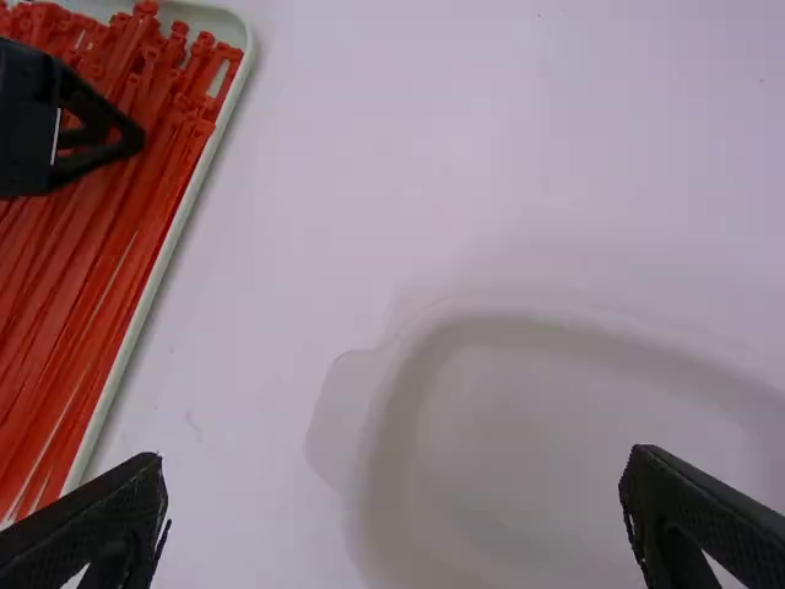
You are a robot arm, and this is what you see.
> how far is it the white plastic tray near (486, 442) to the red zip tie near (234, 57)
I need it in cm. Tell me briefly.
They're about 28.1 cm apart.
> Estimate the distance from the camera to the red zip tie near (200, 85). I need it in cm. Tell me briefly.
30.7 cm, roughly.
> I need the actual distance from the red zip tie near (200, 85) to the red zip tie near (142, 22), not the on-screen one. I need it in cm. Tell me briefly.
approx 6.2 cm
